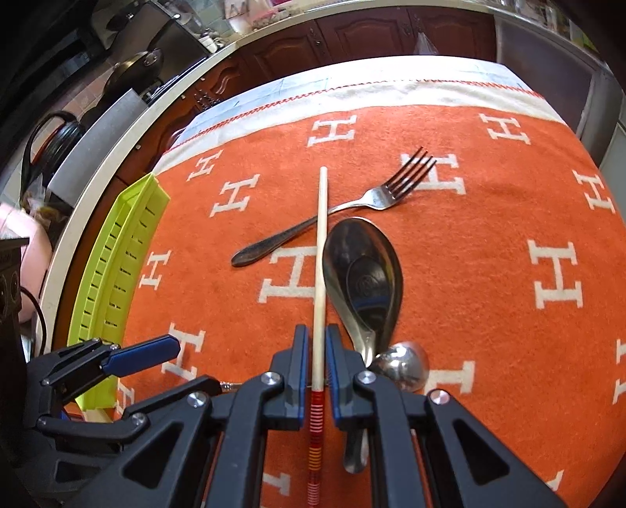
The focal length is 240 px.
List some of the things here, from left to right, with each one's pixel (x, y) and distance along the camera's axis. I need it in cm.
1. large metal spoon: [362, 269]; 11.1 cm
2. metal fork: [384, 196]; 15.1 cm
3. small metal spoon: [406, 364]; 10.3 cm

